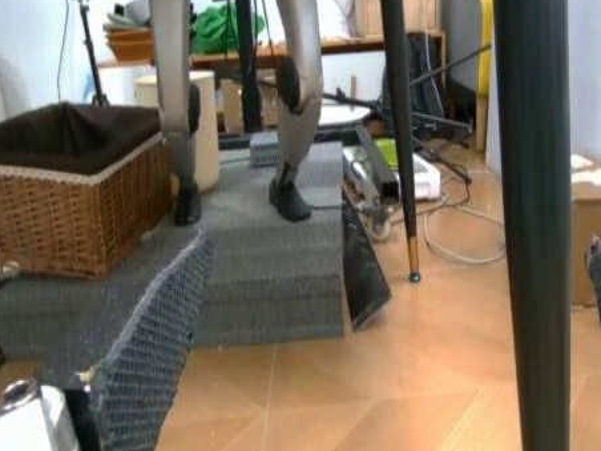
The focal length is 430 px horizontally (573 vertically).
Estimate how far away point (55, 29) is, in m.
2.379
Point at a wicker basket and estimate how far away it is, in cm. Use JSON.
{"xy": [57, 185], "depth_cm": 90.1}
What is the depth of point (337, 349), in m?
0.916
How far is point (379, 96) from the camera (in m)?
2.317
